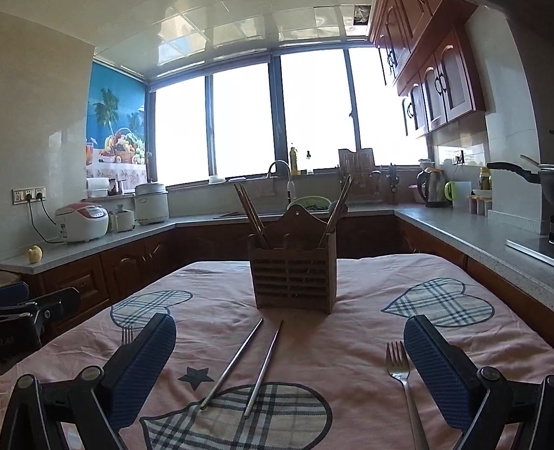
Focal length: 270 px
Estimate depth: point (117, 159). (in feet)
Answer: 6.4 feet
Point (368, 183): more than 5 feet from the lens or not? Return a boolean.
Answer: true
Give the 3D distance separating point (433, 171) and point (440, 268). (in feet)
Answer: 3.7 feet
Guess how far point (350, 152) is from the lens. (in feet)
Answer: 6.1 feet
